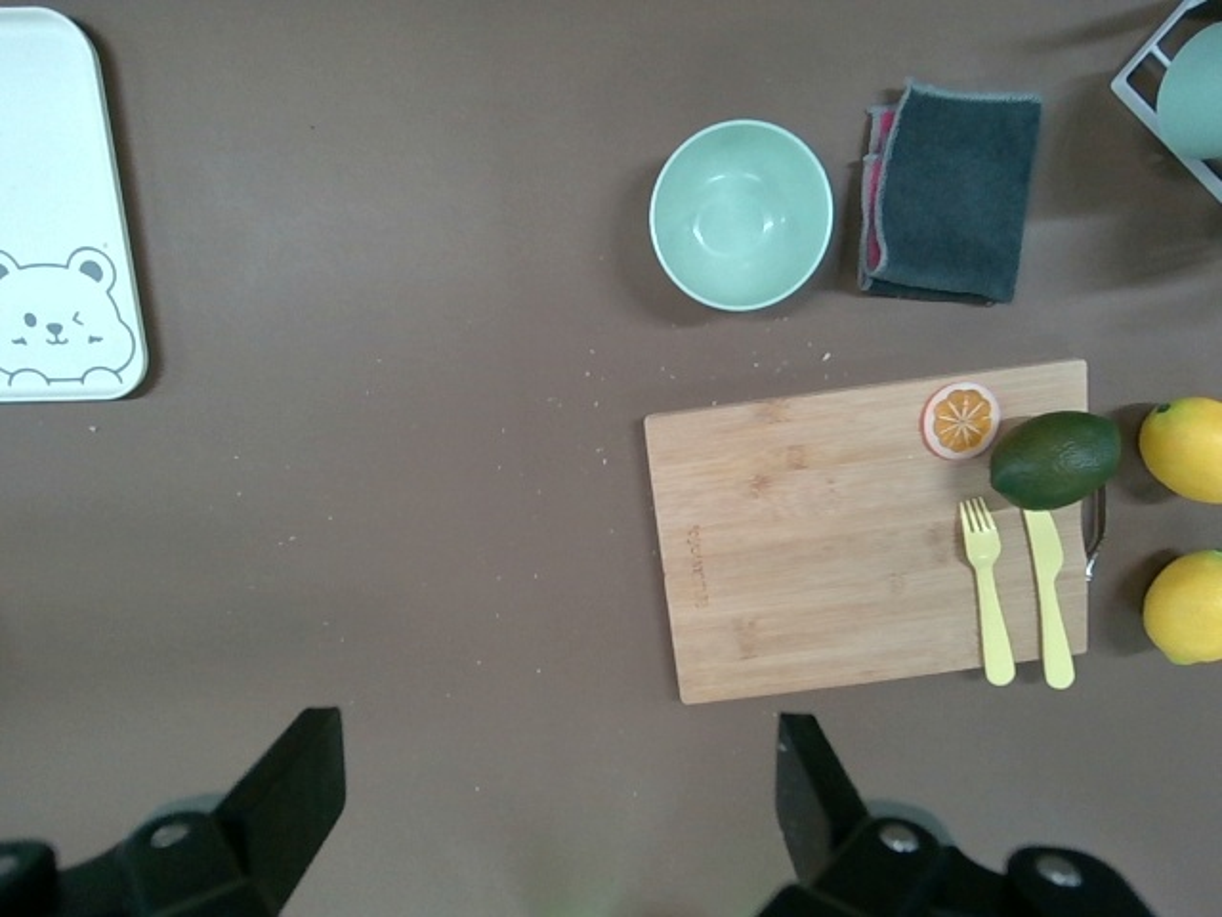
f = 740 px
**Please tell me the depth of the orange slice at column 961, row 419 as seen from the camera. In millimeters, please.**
~541 mm

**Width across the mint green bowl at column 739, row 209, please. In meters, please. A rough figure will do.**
~0.12 m

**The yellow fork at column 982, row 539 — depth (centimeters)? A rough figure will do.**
~55 cm

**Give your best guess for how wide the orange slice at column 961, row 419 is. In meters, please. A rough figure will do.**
~0.06 m

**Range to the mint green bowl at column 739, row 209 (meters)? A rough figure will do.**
~0.52 m

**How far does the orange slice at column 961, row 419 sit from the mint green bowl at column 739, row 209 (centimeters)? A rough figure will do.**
~22 cm

